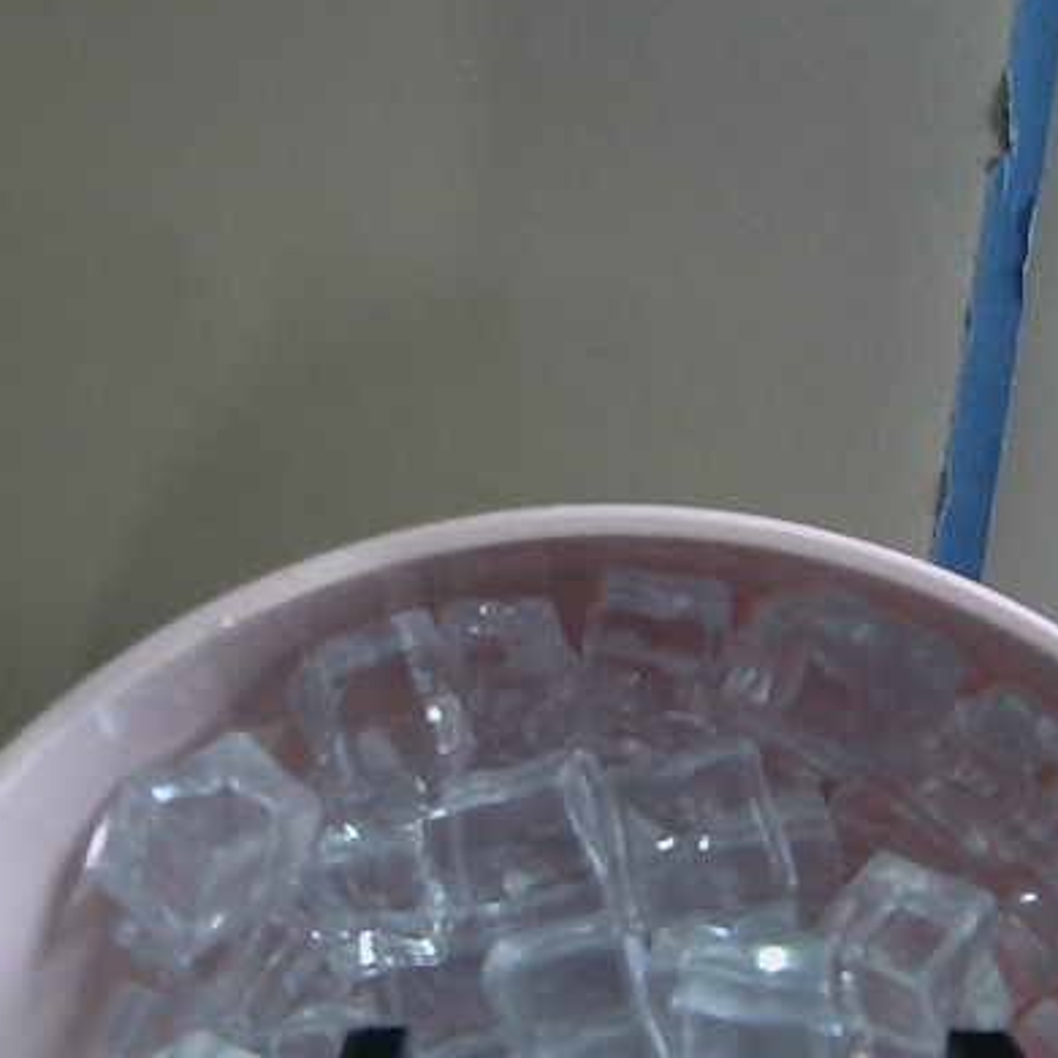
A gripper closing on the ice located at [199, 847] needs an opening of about 3.1 centimetres.
